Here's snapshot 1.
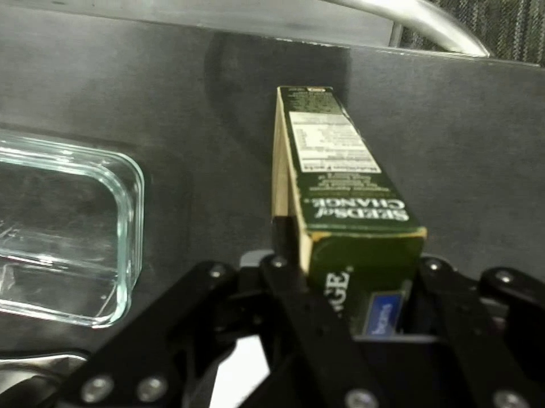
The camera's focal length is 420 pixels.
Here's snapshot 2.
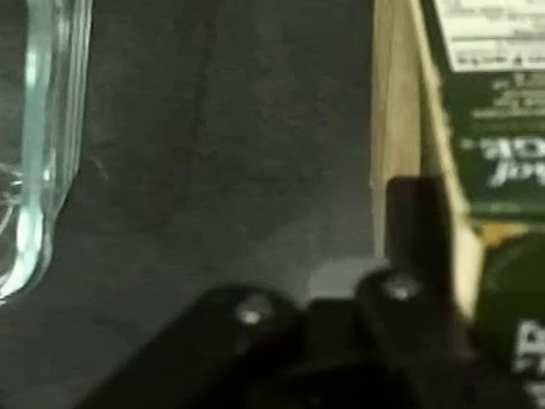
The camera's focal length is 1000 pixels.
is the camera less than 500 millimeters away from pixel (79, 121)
yes
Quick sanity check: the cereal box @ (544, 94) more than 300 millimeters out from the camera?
no
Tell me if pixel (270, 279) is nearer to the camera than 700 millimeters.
yes
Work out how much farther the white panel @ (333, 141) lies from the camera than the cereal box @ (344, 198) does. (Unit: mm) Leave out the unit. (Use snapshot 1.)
40
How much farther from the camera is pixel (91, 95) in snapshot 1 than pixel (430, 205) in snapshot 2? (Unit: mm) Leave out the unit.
165
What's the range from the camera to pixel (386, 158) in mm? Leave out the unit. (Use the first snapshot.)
303
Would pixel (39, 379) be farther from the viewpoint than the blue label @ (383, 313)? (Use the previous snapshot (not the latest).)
yes
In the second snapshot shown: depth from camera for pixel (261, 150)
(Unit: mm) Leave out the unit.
327
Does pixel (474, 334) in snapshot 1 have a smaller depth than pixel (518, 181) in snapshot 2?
yes
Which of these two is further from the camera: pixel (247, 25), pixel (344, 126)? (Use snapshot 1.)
pixel (247, 25)
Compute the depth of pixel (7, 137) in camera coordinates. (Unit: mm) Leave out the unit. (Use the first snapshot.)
310
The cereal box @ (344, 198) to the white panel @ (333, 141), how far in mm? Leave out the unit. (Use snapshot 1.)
47
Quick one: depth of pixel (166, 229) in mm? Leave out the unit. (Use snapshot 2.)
350
